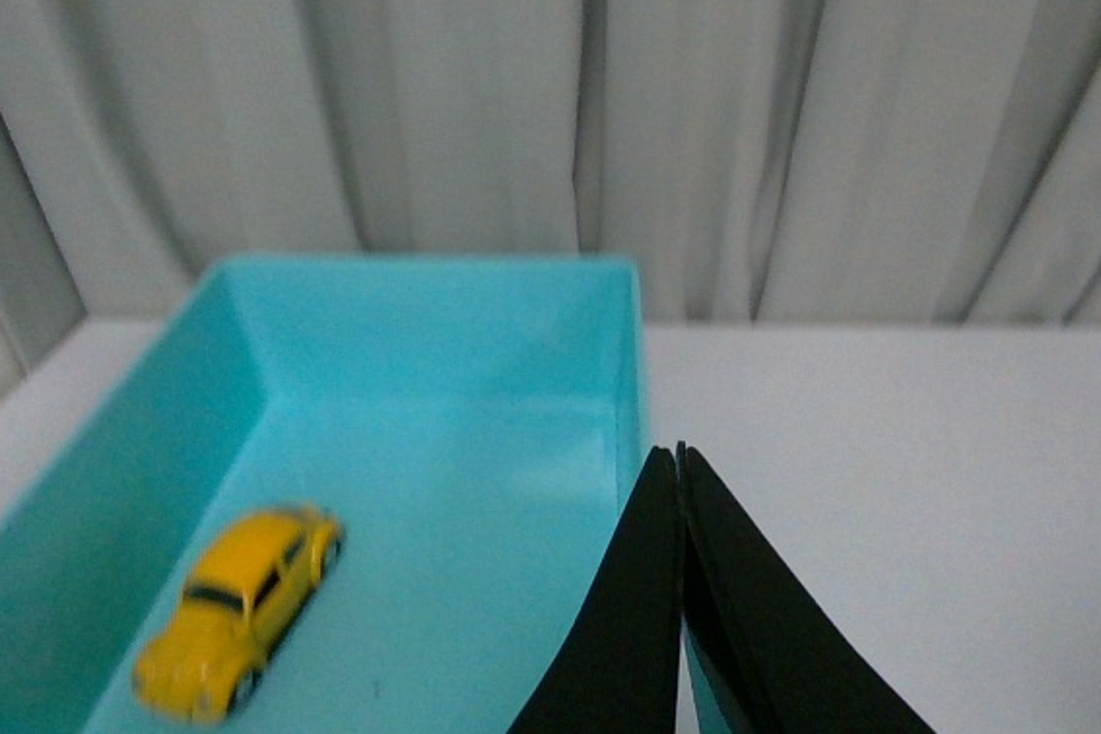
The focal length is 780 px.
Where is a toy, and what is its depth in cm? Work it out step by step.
Pixel: (243, 597)
Endpoints: (188, 578), (280, 636)
Apparent size = sqrt((280 - 188)**2 + (636 - 578)**2) = 109 px
Real size ~ 4.7 cm
Distance = focal length * real size / apparent size = 780 * 4.7 / 109 = 33.6 cm
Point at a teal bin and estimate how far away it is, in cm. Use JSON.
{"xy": [463, 467], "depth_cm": 44.1}
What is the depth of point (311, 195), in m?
0.492
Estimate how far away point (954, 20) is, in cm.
41.9
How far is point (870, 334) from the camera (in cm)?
55.1
